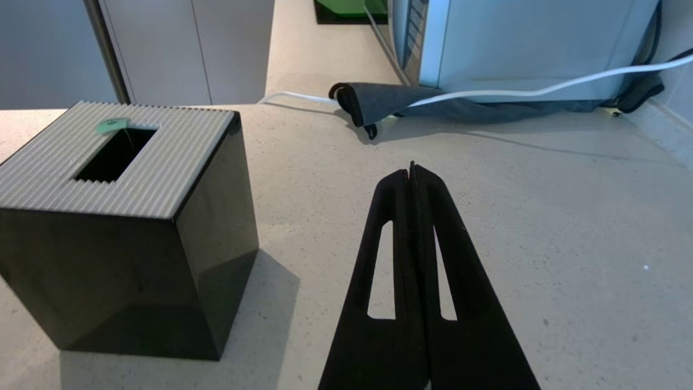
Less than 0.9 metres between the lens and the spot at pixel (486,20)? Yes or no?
yes

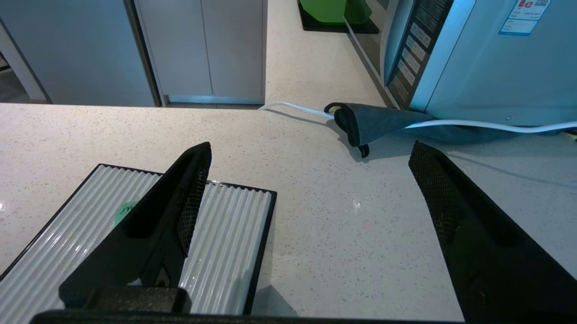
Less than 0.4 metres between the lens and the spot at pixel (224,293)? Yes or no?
yes

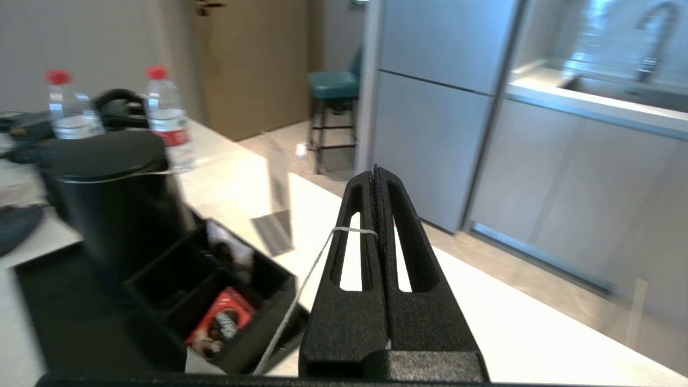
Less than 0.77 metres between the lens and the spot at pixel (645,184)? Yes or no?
no

